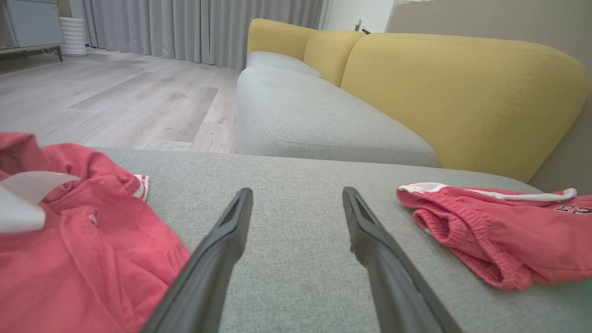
Looking at this photo, what's the depth of point (114, 114)? In m, please.
1.23
Depth reading at point (271, 64)? In m, please.
1.70
Report the depth value at point (197, 22). In m, please.
2.87
Which is farther out, point (56, 239) or point (56, 53)?
point (56, 53)
Of point (126, 210) and point (207, 245), which has the smaller depth?
point (207, 245)
What distance separates point (271, 64) from point (126, 210)? In m, please.
1.76
